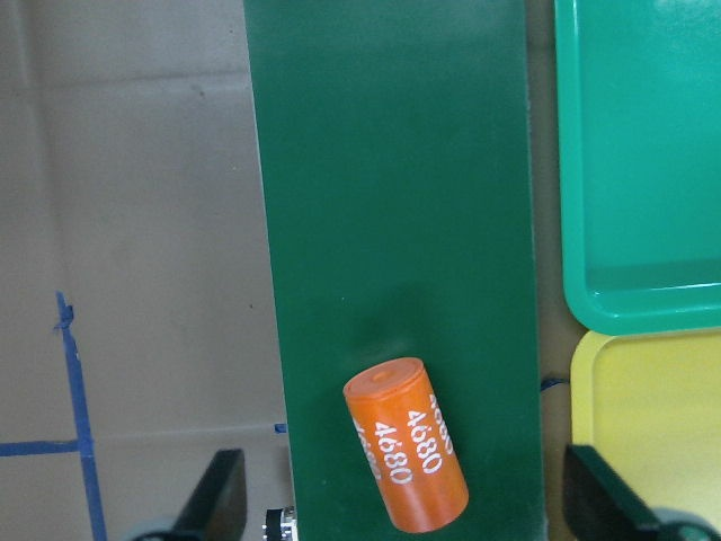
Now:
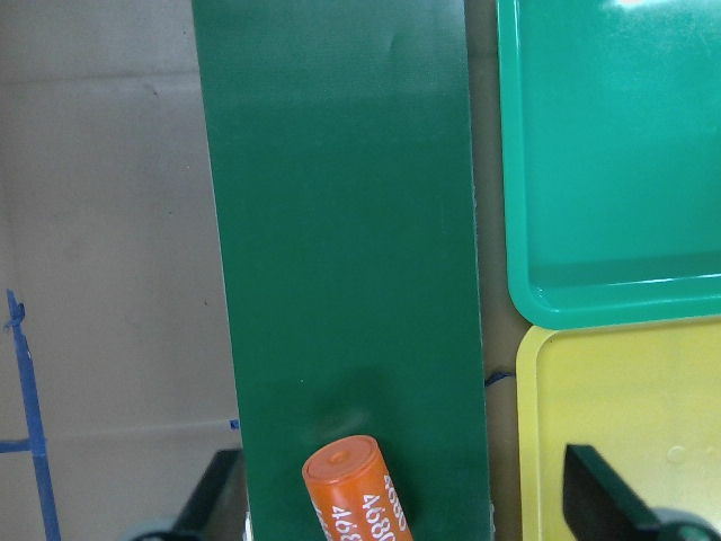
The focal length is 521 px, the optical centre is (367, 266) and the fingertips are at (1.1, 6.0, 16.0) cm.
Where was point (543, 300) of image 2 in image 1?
[600, 304]
